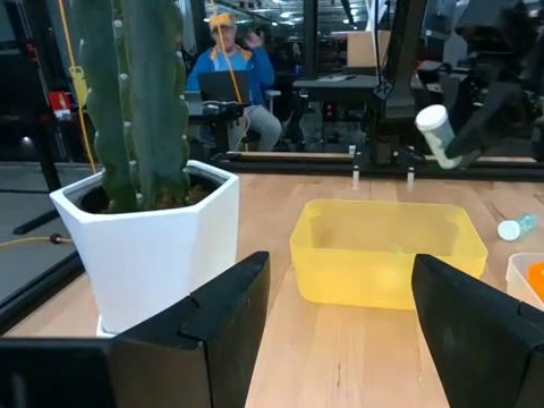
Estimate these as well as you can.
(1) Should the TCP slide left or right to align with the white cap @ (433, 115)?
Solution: right
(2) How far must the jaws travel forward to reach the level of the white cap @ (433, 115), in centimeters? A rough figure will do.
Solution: 26
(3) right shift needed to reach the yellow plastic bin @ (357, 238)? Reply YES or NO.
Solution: YES
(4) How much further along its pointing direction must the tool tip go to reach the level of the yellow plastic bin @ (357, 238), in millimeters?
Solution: 336
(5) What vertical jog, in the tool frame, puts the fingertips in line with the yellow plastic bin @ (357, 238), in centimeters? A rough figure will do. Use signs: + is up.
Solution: -14
